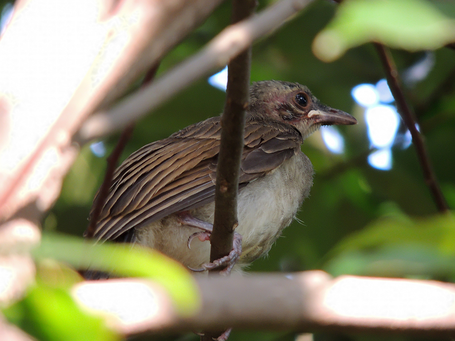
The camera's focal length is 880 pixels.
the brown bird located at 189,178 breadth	7.0 centimeters.
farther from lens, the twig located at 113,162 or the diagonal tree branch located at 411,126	The diagonal tree branch.
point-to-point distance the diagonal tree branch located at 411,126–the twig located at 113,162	16.0 centimeters.
